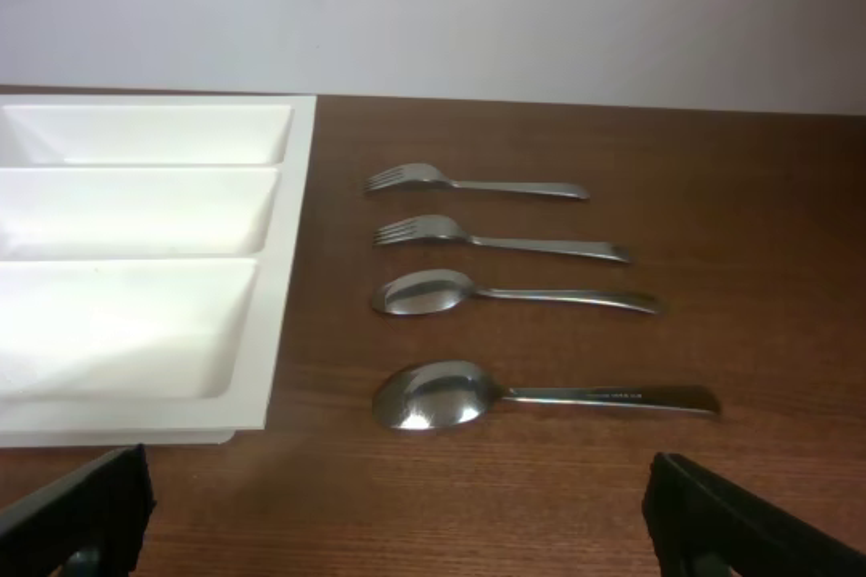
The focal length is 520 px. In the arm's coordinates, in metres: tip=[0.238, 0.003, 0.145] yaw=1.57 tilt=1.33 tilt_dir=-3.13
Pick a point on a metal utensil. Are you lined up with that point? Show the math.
Metal utensil: at (435, 395)
Going straight down, the gripper lands: below the image
Offset right in the image ≈ 0.017 m
Offset up in the image ≈ 0.128 m
Image right, in the arm's axes = (cos(yaw), sin(yaw)) = (cos(1.57), sin(1.57)) = (0.001, 1.000)
Image up, in the arm's axes = (-sin(yaw), cos(yaw)) = (-1.000, 0.001)
Move = offset right · image right + offset up · image up = 0.017 · (0.001, 1.000) + 0.128 · (-1.000, 0.001) = (-0.128, 0.017) m
Target = tip + move = (0.238, 0.003) + (-0.128, 0.017) = (0.110, 0.020) m
Length of the move = √((-0.128)² + 0.017²) = 0.129 m
Lined up (within 0.02 m)? 0.129 ≥ 0.02, so no
